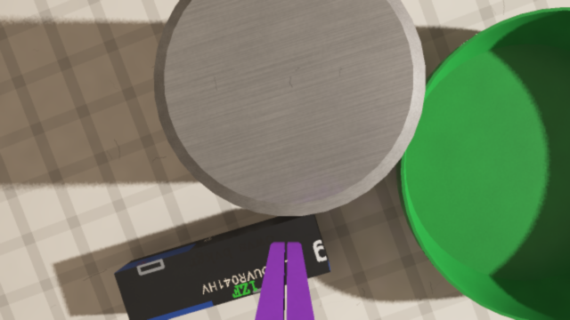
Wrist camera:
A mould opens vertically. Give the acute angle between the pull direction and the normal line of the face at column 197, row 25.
0°
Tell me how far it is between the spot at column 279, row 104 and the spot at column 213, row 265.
11.4 cm
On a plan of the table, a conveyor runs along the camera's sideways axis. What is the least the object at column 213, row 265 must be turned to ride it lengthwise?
17°
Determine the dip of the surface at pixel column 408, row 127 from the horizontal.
44°
